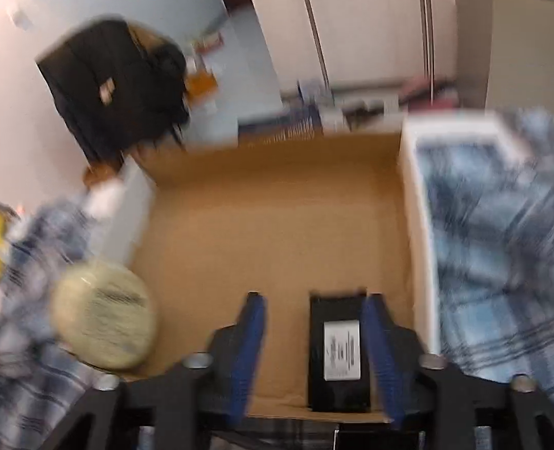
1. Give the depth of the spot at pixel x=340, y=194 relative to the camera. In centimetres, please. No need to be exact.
23 centimetres
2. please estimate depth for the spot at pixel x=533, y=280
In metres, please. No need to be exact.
0.14 metres
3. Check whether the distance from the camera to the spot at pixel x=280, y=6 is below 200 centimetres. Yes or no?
yes
